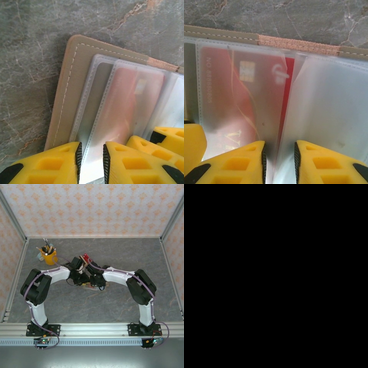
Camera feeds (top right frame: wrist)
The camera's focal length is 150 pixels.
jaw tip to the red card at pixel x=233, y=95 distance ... 4.3 cm
